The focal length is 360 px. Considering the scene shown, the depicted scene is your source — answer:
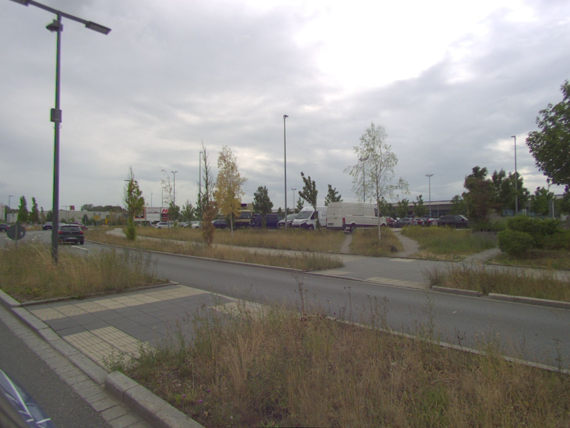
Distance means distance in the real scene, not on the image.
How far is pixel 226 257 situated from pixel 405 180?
10.2m

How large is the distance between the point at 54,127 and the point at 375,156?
572 inches

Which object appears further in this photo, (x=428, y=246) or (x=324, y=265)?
(x=428, y=246)

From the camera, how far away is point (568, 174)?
42.2 feet

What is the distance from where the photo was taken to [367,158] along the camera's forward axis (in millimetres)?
19764

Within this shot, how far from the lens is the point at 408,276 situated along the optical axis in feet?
33.8

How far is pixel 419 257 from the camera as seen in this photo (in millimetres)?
15029

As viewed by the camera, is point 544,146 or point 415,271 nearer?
point 415,271

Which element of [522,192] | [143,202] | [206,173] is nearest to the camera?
[206,173]

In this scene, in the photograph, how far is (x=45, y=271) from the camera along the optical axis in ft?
27.8

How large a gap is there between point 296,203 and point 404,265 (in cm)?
5701

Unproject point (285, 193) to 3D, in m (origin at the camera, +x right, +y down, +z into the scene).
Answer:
(0.08, -1.83, 32.58)

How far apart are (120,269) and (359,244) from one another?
13278mm

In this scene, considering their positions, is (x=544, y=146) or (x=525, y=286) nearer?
(x=525, y=286)

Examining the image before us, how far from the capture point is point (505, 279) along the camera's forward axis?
8534 mm

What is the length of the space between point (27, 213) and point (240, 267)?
78.5m

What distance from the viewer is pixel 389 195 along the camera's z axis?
61.0 feet

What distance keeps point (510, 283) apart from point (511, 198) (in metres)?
33.6

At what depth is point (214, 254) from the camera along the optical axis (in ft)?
53.5

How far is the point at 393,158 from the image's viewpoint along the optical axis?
18.9m

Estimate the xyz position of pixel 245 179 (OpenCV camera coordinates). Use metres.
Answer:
(-3.17, -2.67, 28.73)

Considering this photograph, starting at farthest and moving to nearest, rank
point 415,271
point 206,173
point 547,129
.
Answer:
point 206,173
point 547,129
point 415,271

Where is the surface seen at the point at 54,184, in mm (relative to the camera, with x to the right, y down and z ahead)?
(-6139, -774, 9680)
